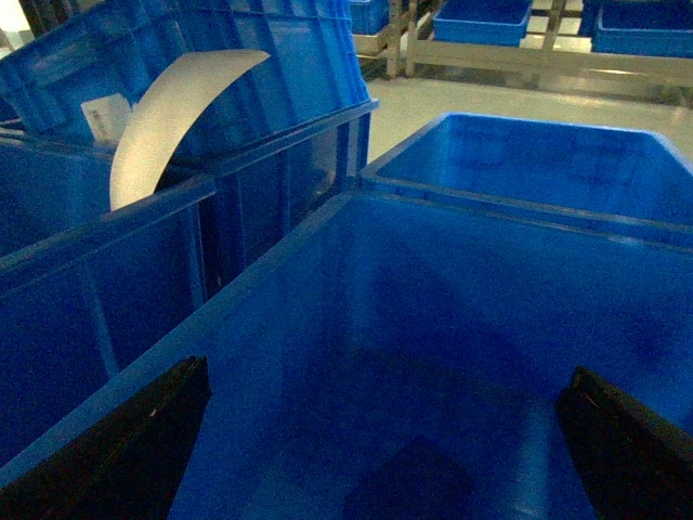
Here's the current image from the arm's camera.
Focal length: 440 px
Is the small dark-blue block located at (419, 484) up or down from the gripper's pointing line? down
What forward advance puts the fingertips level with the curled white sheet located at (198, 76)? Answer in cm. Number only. 31.2
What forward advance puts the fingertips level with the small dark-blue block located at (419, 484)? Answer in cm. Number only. 11.4
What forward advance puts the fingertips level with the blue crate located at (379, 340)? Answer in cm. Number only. 25.3
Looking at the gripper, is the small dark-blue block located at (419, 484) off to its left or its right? right
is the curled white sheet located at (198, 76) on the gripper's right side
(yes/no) No
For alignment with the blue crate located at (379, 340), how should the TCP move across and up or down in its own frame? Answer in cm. 1.6 to the right, 20.4 down
